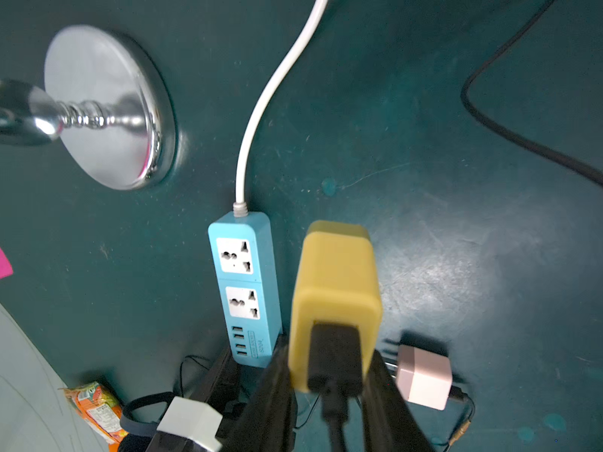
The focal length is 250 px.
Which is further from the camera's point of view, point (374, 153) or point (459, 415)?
point (459, 415)

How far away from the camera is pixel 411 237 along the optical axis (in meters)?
0.212

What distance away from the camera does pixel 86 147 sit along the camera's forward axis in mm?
293

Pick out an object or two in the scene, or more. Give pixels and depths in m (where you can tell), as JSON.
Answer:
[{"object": "black cable", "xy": [335, 414]}, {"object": "yellow plug", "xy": [337, 281], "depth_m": 0.077}]

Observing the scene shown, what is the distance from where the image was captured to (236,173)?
0.848ft

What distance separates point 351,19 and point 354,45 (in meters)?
0.016

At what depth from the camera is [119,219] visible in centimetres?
35.1

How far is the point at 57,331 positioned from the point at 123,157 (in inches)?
17.87

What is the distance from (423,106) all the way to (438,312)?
16.5 cm

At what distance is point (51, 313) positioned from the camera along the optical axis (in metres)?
0.511

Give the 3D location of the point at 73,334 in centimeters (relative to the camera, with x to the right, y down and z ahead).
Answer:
(-41.6, 18.5, 50.2)

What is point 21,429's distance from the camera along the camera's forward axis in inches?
21.47

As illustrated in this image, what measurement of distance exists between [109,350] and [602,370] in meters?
0.647

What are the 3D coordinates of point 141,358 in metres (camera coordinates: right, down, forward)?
(-0.259, 0.202, 0.439)

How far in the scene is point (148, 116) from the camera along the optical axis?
25.0 centimetres

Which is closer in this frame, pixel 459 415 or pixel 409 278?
pixel 409 278

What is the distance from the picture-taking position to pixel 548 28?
0.462 ft

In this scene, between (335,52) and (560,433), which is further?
(560,433)
